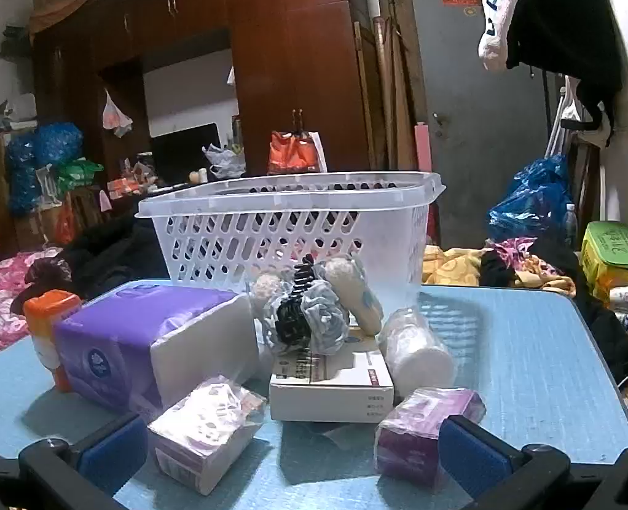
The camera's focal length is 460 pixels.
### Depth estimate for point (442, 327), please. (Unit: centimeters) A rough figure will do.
roughly 41 cm

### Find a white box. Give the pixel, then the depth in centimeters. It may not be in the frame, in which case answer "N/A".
(332, 384), 24 cm

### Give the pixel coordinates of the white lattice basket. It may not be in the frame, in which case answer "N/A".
(295, 231)

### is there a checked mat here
nope

